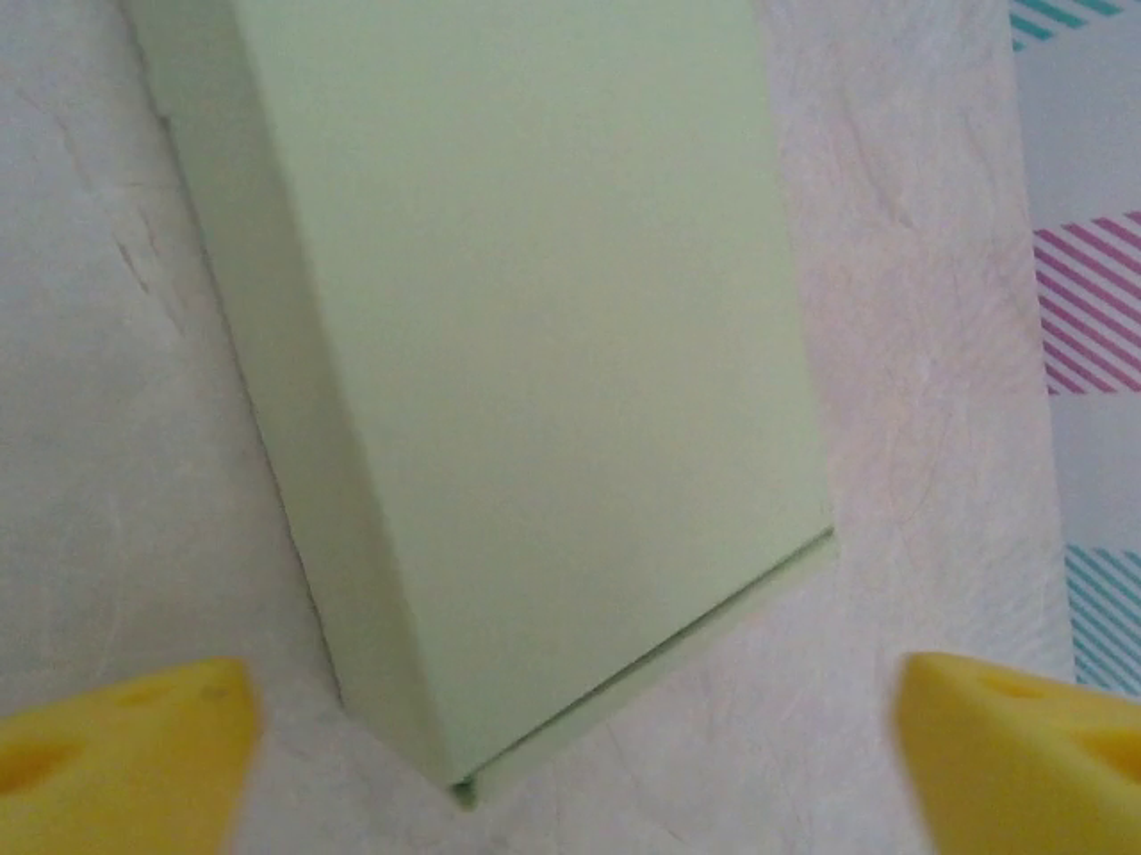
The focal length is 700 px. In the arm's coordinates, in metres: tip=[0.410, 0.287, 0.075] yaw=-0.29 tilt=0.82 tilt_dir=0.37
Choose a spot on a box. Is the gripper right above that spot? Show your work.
Box: pixel (537, 357)
Spot straight below the gripper: (522, 672)
Error right in the image ≈ 0.002 m
Error up in the image ≈ 0.045 m
Image right, in the arm's axes = (cos(yaw), sin(yaw)) = (cos(-0.29), sin(-0.29)) = (0.958, -0.286)
Image up, in the arm's axes = (-sin(yaw), cos(yaw)) = (0.286, 0.958)
Move = error right * image right + error up * image up = 0.002 * (0.958, -0.286) + 0.045 * (0.286, 0.958) = (0.015, 0.043) m
New position = tip + move = (0.410, 0.287) + (0.015, 0.043) = (0.425, 0.330) m
Distance to move = sqrt(0.015^2 + 0.043^2) = 0.046 m
Lined up (within 0.02 m)? 0.046 >= 0.02, so no
